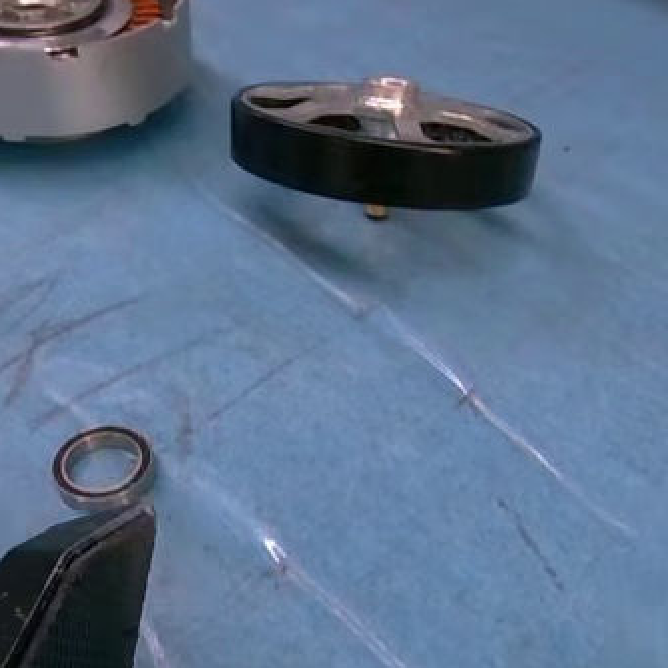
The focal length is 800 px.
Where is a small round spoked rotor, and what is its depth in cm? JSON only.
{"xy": [380, 143], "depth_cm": 18.5}
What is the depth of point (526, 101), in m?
0.282
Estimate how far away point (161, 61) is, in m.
0.232
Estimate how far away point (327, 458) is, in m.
0.170
